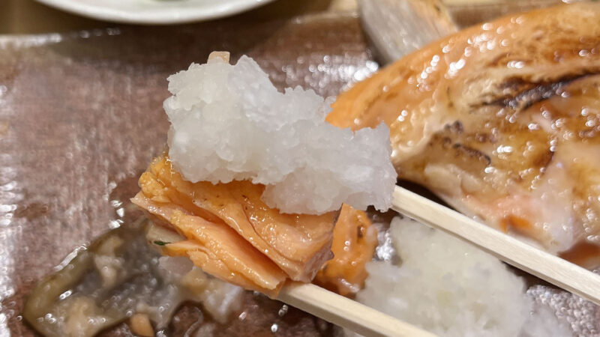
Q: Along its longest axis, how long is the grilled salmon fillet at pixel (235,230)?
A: approx. 3.9 cm
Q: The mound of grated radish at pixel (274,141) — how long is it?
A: approx. 4.5 cm
